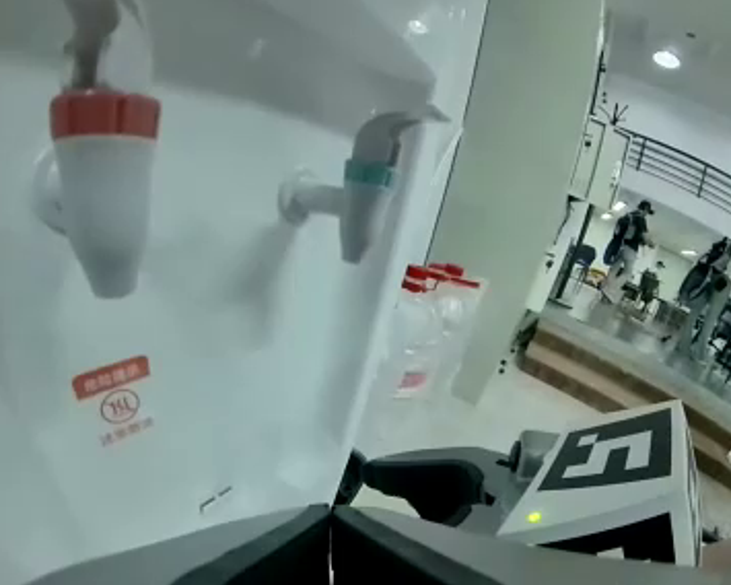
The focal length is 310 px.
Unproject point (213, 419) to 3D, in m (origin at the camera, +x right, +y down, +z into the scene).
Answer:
(-0.092, 0.075, 0.162)

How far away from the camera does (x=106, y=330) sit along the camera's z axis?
0.100 m

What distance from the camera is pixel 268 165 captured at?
14.5 cm

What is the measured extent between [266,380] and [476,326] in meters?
1.120

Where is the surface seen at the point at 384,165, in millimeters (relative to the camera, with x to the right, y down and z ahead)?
(8, -55, 134)

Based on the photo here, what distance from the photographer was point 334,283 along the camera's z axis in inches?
8.58

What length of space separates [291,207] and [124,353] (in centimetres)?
11.0

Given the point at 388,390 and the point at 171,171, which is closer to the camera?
the point at 171,171

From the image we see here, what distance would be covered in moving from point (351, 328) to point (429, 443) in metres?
0.853

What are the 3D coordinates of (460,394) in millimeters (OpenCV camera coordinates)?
(403, 413, 1230)

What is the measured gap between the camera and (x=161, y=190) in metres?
0.106

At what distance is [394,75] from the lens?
160 millimetres

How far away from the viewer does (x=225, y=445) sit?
0.176 m

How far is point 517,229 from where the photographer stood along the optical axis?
1077 millimetres

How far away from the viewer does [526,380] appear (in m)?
1.598

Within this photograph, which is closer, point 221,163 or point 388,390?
point 221,163

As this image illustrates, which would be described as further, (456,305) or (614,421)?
(456,305)

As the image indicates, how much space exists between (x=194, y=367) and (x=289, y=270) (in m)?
0.077

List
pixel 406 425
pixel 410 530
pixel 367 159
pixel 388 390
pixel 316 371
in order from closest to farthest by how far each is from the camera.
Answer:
pixel 410 530, pixel 367 159, pixel 316 371, pixel 388 390, pixel 406 425

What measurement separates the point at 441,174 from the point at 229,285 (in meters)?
1.179

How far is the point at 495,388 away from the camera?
55.35 inches

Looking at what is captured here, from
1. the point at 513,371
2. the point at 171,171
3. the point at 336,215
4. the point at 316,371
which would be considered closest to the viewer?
the point at 171,171

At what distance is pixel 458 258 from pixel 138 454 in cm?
120.0
